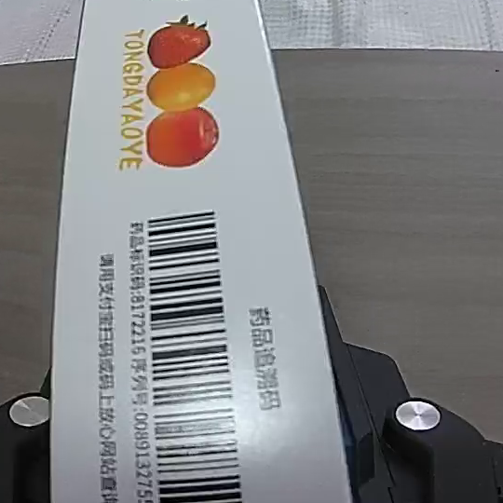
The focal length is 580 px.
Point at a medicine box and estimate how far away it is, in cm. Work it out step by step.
Position in the image: (188, 248)
Edges: (54, 305), (314, 274)
Span in the image = √((314 − 54)² + (305 − 274)²) = 262 px
True span ≈ 3.9 cm
Depth = focal length × true span ÷ span in the image = 580 × 3.9 ÷ 262 = 8.6 cm
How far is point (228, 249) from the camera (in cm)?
8.6
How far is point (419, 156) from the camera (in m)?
0.21
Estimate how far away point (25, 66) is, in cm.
33.6
